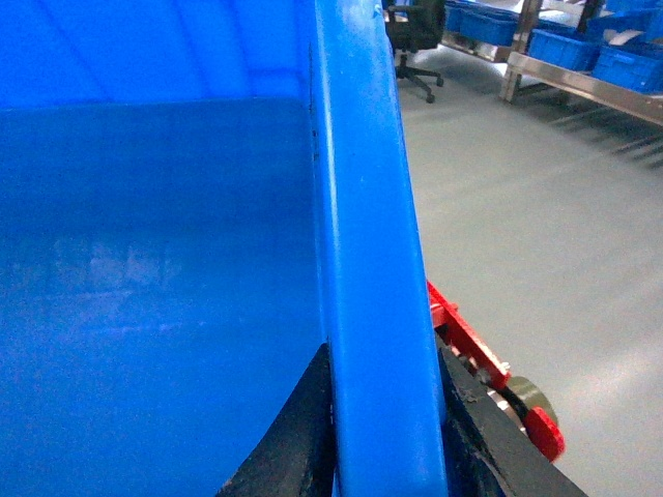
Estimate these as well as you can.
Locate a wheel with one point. (x=531, y=395)
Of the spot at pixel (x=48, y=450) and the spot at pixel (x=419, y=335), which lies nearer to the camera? the spot at pixel (x=419, y=335)
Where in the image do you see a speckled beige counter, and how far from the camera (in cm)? can't see any speckled beige counter
